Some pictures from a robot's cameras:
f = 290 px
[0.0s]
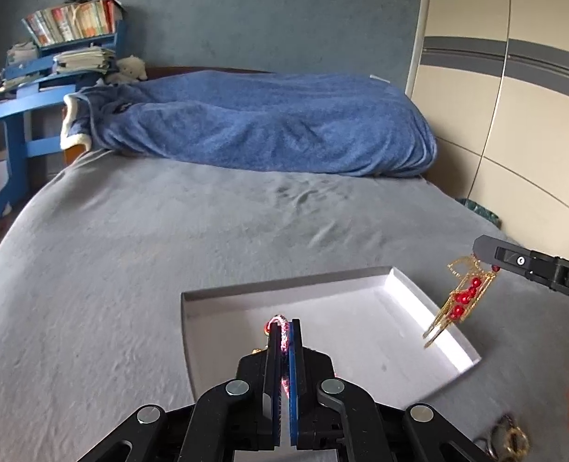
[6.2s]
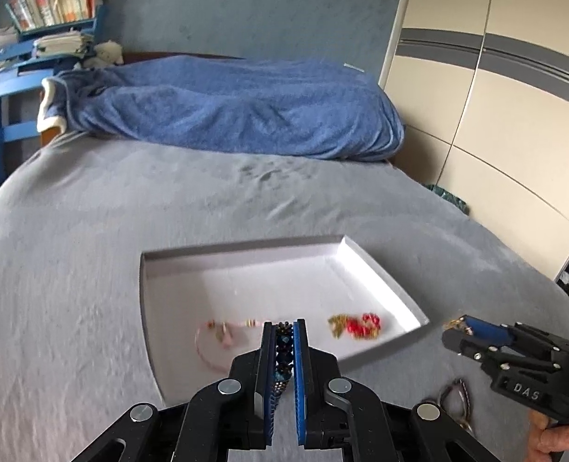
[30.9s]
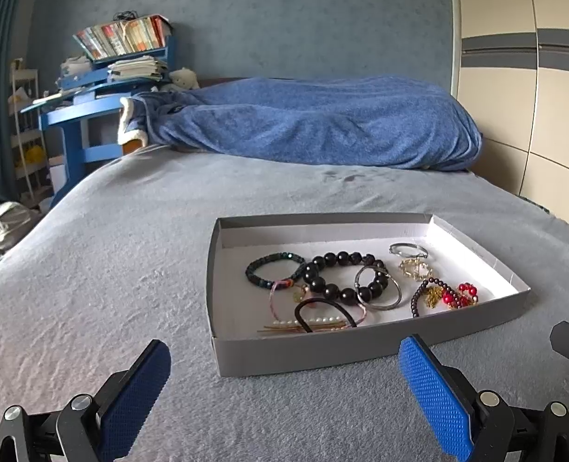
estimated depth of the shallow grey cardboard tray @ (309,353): 16.3 cm
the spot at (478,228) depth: 44.8 cm
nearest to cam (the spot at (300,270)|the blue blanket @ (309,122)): The spot at (300,270)
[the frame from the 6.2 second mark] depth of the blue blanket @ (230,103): 92.8 cm
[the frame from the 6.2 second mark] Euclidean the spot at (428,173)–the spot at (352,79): 81.0 cm
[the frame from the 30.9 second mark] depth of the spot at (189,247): 33.0 cm
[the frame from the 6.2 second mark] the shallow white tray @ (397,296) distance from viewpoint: 34.4 cm
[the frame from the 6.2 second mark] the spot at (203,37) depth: 137.5 cm
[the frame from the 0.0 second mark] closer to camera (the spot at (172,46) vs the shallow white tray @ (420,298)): The shallow white tray @ (420,298)
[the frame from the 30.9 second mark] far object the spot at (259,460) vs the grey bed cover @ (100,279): The grey bed cover @ (100,279)
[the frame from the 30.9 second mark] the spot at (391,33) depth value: 152.1 cm
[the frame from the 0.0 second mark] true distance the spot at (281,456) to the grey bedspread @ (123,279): 29.5 cm
